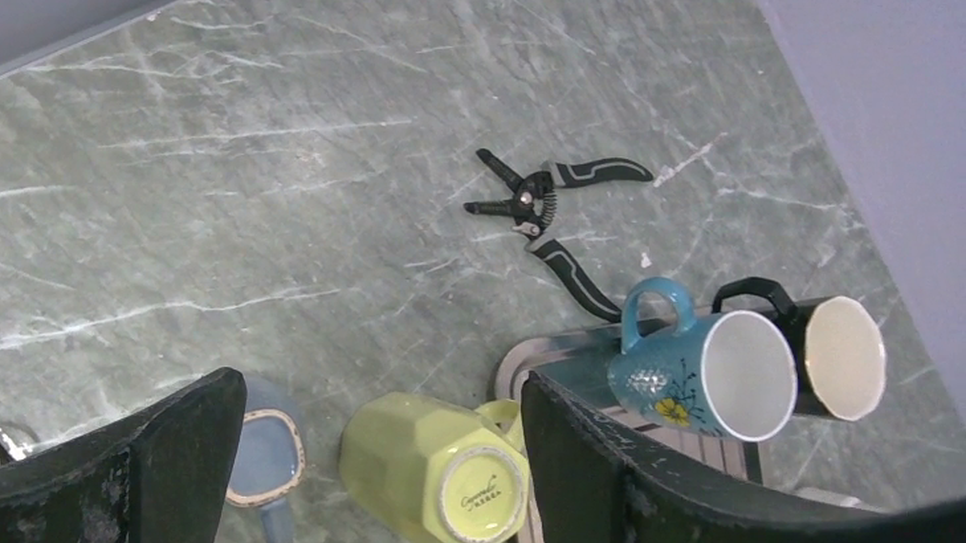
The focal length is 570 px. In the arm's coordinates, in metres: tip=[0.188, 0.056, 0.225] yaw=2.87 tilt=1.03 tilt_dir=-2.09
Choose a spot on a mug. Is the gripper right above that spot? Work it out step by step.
Mug: pixel (700, 375)
Going straight down, the gripper lands at: (254, 371)
Offset right in the image: about 0.247 m
Offset up in the image: about 0.001 m
Image right, in the arm's axes = (cos(yaw), sin(yaw)) = (cos(2.87), sin(2.87)) = (-0.963, 0.268)
Image up, in the arm's axes = (-sin(yaw), cos(yaw)) = (-0.268, -0.963)
Move = offset right * image right + offset up * image up = 0.247 * (-0.963, 0.268) + 0.001 * (-0.268, -0.963) = (-0.238, 0.065) m
Target = tip + move = (0.188, 0.056) + (-0.238, 0.065) = (-0.050, 0.121) m
Length of the move = sqrt((-0.238)^2 + 0.065^2) = 0.247 m
Lined up (within 0.02 m)? 0.247 >= 0.02, so no
